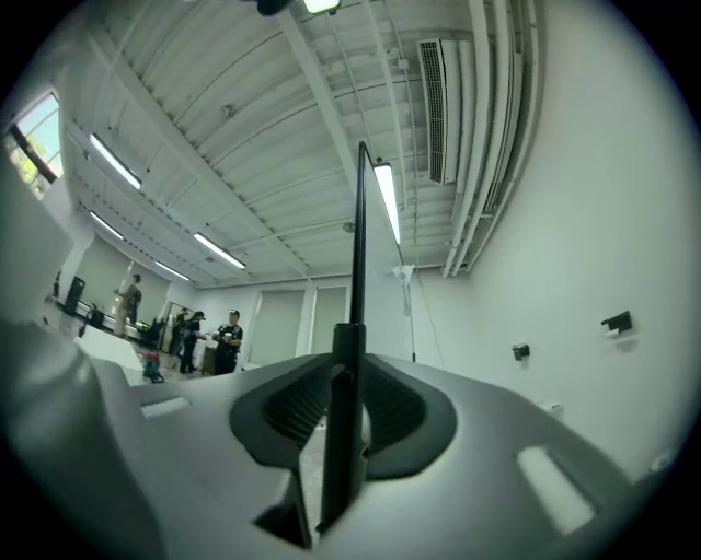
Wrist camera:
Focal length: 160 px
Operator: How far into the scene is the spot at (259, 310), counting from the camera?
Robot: About 148.4 in
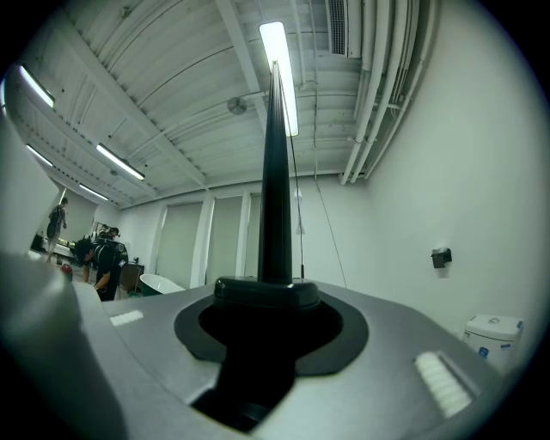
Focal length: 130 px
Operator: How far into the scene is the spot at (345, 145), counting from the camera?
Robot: About 66.3 in
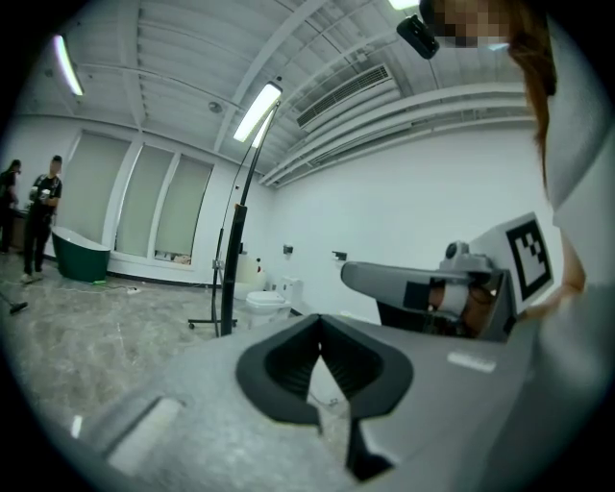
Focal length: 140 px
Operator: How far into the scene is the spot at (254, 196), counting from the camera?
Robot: About 115.8 in
